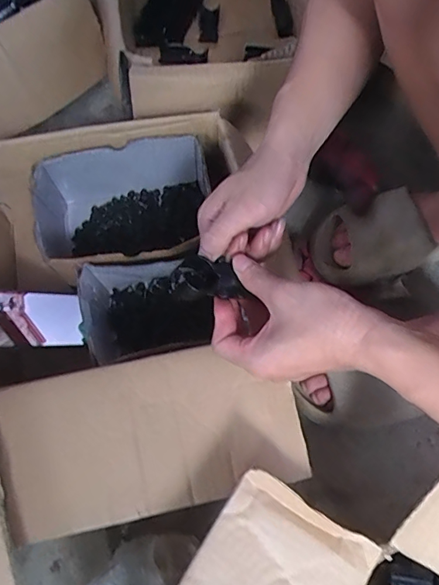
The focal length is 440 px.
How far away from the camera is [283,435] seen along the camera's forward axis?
40.9 centimetres

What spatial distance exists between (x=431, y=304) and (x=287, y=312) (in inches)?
14.56

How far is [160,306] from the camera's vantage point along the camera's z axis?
0.557 metres

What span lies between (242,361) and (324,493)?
0.862ft

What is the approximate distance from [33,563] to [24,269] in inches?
14.18

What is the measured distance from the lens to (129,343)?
21.38 inches

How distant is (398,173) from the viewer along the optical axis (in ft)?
2.114

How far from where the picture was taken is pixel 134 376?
41.4 centimetres

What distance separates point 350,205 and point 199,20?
446mm

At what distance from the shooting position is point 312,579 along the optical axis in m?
0.346

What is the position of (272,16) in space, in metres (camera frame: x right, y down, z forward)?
(0.090, -0.472, 0.759)

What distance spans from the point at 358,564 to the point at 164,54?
2.483ft

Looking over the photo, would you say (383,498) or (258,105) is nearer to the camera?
(383,498)

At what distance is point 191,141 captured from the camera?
55.9cm

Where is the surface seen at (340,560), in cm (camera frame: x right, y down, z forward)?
(9.7, 21.3, 35.4)

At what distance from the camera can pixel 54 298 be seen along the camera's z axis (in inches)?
21.08

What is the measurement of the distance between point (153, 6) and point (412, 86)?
554 millimetres

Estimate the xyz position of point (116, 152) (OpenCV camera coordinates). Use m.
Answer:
(-0.127, -0.173, 0.548)

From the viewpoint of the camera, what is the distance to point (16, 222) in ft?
2.004

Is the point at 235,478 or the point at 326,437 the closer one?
the point at 235,478

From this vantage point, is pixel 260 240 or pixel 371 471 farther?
pixel 371 471

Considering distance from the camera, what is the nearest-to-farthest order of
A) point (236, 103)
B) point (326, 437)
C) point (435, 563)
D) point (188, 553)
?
point (435, 563), point (188, 553), point (326, 437), point (236, 103)

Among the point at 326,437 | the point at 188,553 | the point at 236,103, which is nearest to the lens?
the point at 188,553
